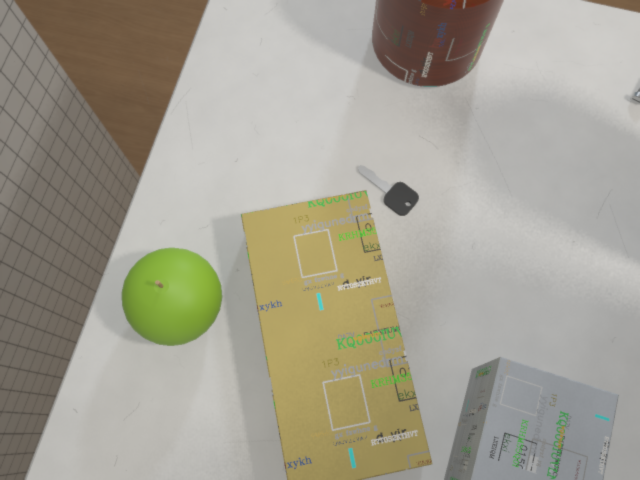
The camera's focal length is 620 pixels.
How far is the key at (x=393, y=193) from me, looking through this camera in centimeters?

45.1 centimeters

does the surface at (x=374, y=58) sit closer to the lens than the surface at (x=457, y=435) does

nope

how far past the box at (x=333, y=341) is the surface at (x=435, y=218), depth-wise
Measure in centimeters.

6.2 centimeters

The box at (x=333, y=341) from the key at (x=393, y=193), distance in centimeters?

12.5 centimeters

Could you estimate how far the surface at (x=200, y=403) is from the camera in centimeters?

41.1 centimeters

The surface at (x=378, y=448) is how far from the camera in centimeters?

36.7 centimeters

